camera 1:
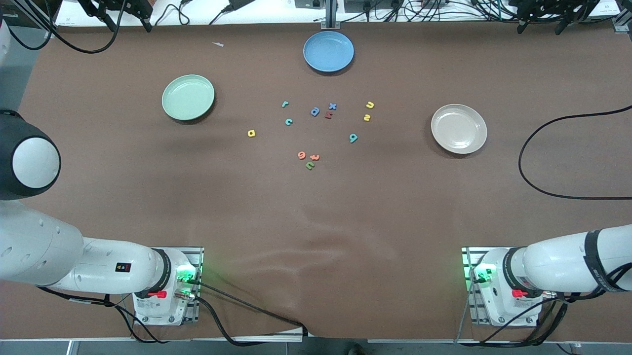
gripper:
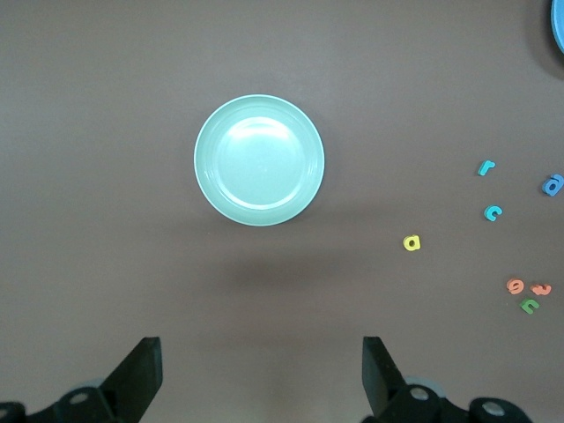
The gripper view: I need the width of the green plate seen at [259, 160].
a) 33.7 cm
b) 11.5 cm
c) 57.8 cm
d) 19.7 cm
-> d
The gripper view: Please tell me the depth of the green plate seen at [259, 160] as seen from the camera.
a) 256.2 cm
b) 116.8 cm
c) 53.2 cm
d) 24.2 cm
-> c
